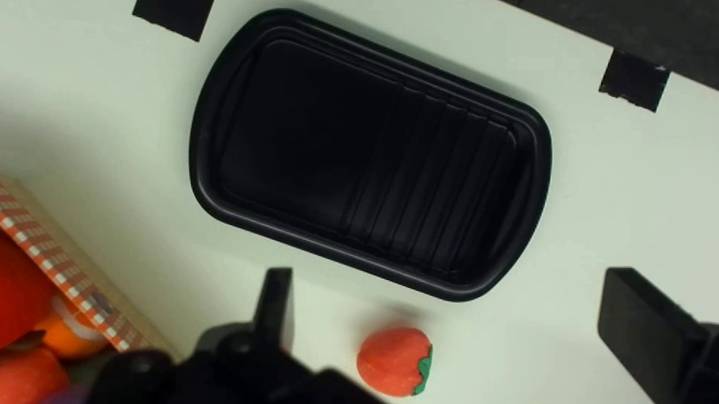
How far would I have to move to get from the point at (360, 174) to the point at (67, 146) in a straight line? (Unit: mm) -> 215 mm
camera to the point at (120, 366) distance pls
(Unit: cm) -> 10.4 cm
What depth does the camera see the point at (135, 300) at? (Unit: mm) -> 424 mm
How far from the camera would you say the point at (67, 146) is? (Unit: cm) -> 40.9 cm
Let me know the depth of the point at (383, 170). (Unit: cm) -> 42.2 cm
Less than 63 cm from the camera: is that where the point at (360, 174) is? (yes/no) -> yes
